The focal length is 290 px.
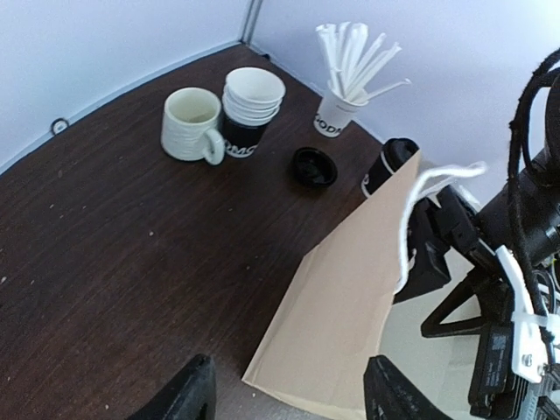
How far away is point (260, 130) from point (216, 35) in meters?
0.41

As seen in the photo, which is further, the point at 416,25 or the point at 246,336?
the point at 416,25

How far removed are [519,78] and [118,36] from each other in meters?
0.80

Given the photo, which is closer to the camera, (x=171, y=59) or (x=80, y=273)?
(x=80, y=273)

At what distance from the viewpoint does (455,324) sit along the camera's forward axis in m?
0.20

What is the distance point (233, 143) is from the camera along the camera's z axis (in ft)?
1.56

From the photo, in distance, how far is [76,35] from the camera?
1.118 feet

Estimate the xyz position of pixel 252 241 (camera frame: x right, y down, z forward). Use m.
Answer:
(-0.054, 0.033, 0.446)

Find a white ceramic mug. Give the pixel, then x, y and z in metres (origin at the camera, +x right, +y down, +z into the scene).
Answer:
[192,126], at (-0.142, -0.139, 0.410)

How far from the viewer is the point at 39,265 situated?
315mm

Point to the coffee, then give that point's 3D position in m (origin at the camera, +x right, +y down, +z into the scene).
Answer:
(393, 156), at (0.179, -0.107, 0.470)

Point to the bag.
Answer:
(349, 297)

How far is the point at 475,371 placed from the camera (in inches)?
4.65

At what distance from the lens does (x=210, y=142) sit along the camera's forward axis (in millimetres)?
439

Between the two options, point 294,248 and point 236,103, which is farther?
point 294,248

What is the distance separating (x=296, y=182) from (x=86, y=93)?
0.46 m

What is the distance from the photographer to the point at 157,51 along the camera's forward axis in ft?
1.74

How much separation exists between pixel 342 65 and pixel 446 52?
0.24m

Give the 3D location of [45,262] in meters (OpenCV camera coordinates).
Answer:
(-0.348, 0.063, 0.320)

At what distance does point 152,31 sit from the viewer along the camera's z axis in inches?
18.84
